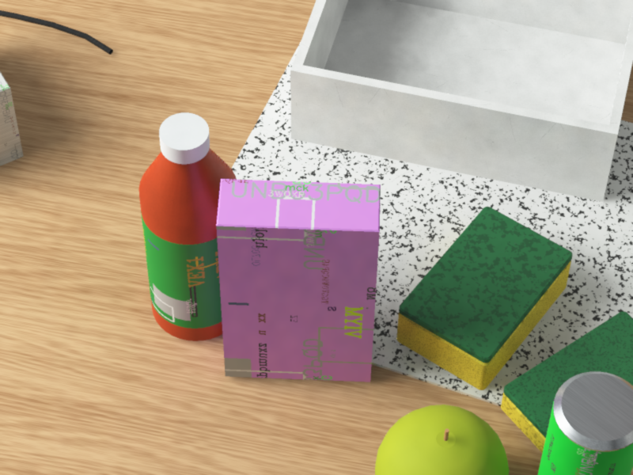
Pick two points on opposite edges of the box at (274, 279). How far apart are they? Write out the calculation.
Physical span ≈ 9.6 cm
Endpoints: (219, 277), (376, 283)
Span in the image = √((376 - 219)² + (283 - 277)²) = 157 px
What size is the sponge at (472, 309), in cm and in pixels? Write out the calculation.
Physical span ≈ 11.4 cm
Endpoints: (431, 361), (534, 231)
Span in the image = √((534 - 431)² + (361 - 231)²) = 166 px
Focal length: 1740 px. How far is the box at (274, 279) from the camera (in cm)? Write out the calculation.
Distance = focal length × physical span / span in the image = 1740 × 9.6 / 157 = 106.4 cm
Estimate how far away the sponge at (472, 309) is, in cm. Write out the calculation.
Distance = focal length × physical span / span in the image = 1740 × 11.4 / 166 = 119.5 cm
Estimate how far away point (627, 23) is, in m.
1.322
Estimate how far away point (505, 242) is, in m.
1.174
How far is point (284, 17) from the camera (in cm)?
136.2
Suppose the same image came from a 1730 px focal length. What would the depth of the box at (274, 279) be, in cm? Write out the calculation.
Distance = focal length × physical span / span in the image = 1730 × 9.6 / 157 = 105.8 cm
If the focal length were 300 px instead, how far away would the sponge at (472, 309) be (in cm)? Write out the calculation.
Distance = focal length × physical span / span in the image = 300 × 11.4 / 166 = 20.6 cm
